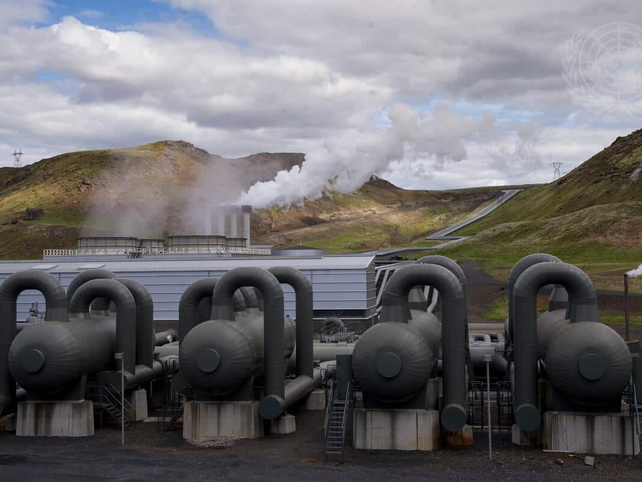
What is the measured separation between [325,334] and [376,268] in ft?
65.3

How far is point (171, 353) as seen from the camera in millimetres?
51160

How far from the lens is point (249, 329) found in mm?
35376

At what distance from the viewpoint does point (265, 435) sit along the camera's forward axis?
116 ft

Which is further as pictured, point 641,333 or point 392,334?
point 641,333

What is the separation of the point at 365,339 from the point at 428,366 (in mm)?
3035

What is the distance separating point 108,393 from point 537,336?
72.8 feet

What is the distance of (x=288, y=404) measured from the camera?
3542cm

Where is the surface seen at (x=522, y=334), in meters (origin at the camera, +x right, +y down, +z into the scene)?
(9.06, 4.21, 31.87)

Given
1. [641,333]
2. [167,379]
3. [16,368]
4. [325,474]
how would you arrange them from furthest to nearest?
[641,333]
[167,379]
[16,368]
[325,474]

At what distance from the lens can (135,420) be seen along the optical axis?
1559 inches

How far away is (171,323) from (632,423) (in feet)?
166

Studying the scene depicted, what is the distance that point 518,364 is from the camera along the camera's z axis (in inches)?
1264

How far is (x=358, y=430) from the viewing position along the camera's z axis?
1279 inches

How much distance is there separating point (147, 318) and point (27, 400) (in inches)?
314

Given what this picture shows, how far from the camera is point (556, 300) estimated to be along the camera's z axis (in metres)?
37.5

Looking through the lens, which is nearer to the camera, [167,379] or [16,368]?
[16,368]

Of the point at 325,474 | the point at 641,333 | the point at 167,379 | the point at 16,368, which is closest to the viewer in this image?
the point at 325,474

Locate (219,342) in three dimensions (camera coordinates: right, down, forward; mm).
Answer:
(-4774, 4750, 33325)

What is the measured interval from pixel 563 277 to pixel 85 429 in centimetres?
2440

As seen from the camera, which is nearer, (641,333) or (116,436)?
(116,436)

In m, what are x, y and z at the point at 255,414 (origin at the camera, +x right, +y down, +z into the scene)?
(-3.18, 8.39, 34.44)

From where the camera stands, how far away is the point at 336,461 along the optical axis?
30416mm
